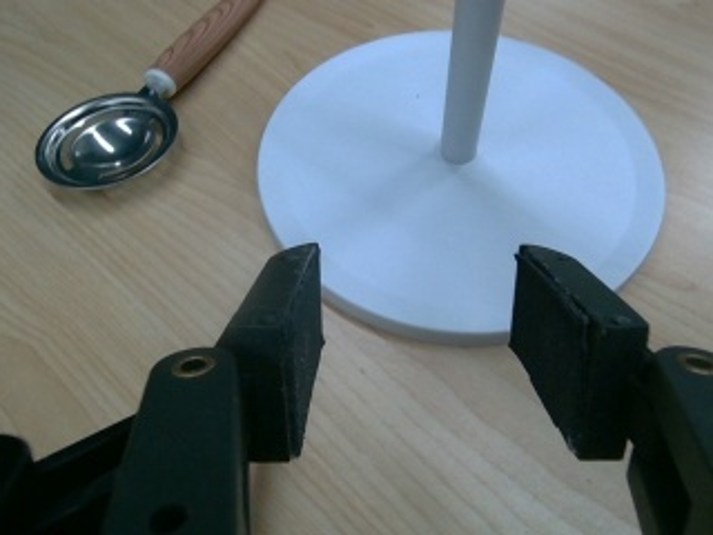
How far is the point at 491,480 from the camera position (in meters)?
0.18

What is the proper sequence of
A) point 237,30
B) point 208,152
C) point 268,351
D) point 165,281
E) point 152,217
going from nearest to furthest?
point 268,351 < point 165,281 < point 152,217 < point 208,152 < point 237,30

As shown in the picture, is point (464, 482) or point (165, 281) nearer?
point (464, 482)

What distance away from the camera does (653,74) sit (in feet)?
0.96

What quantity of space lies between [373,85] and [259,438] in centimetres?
24.4

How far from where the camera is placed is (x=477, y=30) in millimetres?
187

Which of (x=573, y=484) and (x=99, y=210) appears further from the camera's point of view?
(x=99, y=210)

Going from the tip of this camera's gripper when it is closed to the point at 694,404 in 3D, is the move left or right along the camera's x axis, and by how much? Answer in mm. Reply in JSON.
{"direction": "right", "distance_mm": 26}

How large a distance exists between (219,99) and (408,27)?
0.14 m

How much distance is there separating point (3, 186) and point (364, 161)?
7.62 inches

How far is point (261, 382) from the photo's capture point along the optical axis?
2.97 inches

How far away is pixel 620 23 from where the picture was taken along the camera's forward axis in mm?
321

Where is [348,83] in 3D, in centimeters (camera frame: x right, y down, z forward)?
(-0.4, -10.7, 28.3)

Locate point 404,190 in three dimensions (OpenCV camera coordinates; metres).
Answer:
(0.024, -0.038, 0.241)

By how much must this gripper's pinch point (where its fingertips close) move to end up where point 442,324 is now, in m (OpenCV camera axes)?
(0.019, 0.017, 0.089)

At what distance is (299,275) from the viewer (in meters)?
0.09

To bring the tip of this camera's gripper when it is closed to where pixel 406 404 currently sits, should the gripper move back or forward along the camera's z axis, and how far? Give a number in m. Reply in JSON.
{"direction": "forward", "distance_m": 0.083}

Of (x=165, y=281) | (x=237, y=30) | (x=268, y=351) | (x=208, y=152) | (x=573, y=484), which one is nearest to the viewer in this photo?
(x=268, y=351)

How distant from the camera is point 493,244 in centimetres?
22.0

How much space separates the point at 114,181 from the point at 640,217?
258 millimetres

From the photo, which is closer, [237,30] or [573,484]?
[573,484]

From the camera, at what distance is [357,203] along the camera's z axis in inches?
9.37

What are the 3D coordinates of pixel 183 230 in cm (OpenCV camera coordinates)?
(-8.5, -1.8, 24.7)

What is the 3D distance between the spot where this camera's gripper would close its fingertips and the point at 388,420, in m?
0.10

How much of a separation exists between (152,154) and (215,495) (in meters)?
0.24

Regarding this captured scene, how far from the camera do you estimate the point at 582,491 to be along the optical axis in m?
0.17

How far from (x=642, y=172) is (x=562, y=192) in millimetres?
45
